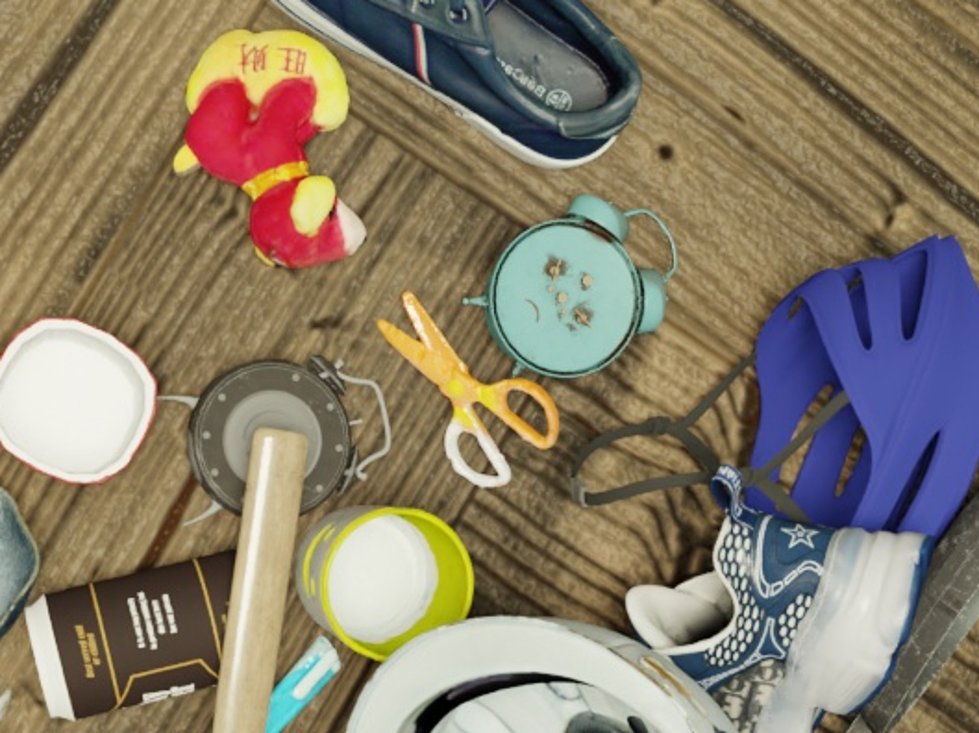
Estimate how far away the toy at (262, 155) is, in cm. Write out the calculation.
Opposite edges: (274, 30), (274, 266)
True span parallel to the image plane ≈ 13.0 cm
Apparent span = 266 - 30 = 236 px
Focal length ≈ 1700 px
Depth = focal length × true span / apparent span = 1700 × 13.0 / 236 = 93.6 cm
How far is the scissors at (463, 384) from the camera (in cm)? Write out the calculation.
Opposite edges: (376, 322), (550, 448)
True span parallel to the image plane ≈ 12.5 cm
Apparent span = √((550 - 376)² + (448 - 322)²) = 215 px
Depth = focal length × true span / apparent span = 1700 × 12.5 / 215 = 98.8 cm
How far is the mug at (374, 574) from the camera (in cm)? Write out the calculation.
Opposite edges: (295, 581), (475, 581)
True span parallel to the image plane ≈ 10.0 cm
Apparent span = 475 - 295 = 180 px
Depth = focal length × true span / apparent span = 1700 × 10.0 / 180 = 94.4 cm
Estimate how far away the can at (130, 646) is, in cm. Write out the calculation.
Opposite edges: (34, 658), (227, 613)
True span parallel to the image plane ≈ 11.0 cm
Apparent span = √((227 - 34)² + (658 - 613)²) = 198 px
Depth = focal length × true span / apparent span = 1700 × 11.0 / 198 = 94.4 cm
